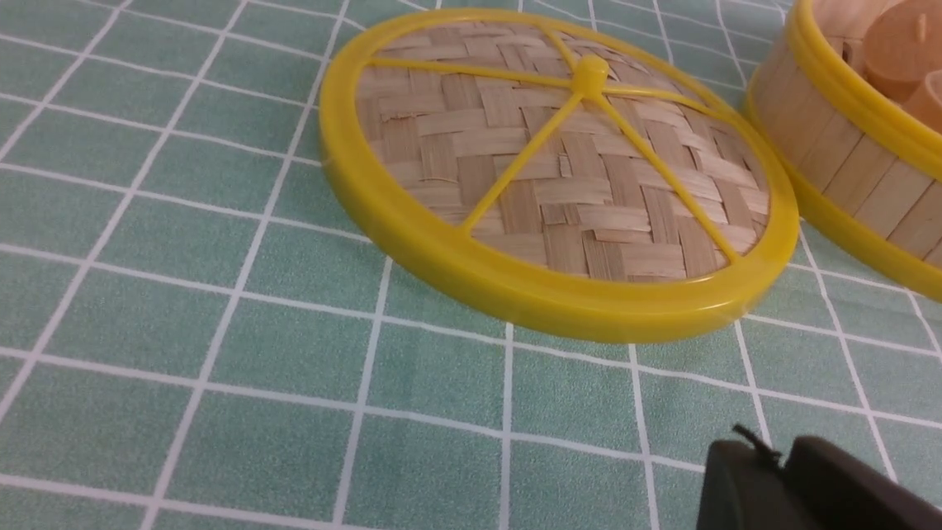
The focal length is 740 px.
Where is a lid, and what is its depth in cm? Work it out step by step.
Location: (558, 174)
Edges: (320, 93), (788, 262)
Apparent size = √((788 - 320)² + (262 - 93)²) = 498 px
Real size ≈ 20.4 cm
Depth = focal length · real size / apparent size = 740 · 20.4 / 498 = 30.3 cm
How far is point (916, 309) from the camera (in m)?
0.339
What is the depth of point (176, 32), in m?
0.337
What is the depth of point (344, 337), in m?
0.246
